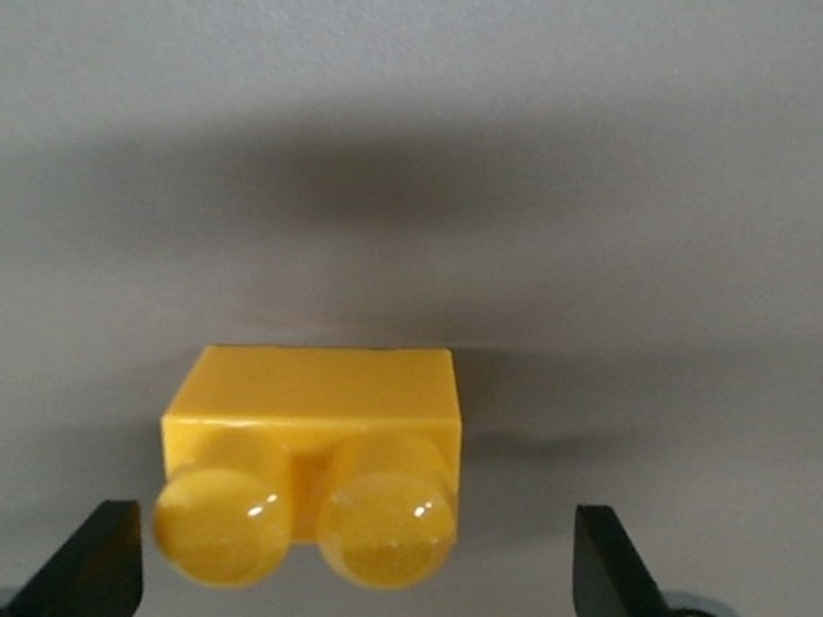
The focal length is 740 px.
Using the camera on my hand, how far up or down is the glossy orange-yellow two-stud block @ column 328, row 447 from where I point in metres?
0.019 m up

My fingers vs the glossy orange-yellow two-stud block @ column 328, row 447: how far apart, left to right in metres?
0.006 m left

